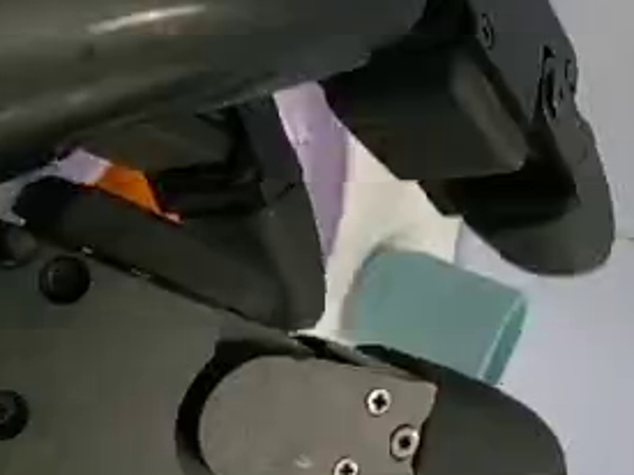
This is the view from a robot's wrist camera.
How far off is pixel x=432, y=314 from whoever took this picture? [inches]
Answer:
20.5
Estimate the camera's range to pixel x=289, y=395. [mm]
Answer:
106
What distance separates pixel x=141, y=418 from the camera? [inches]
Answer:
3.8
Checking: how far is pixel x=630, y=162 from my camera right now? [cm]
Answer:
55.6
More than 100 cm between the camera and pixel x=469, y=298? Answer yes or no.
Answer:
No
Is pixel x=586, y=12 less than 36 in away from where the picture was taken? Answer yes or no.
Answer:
Yes
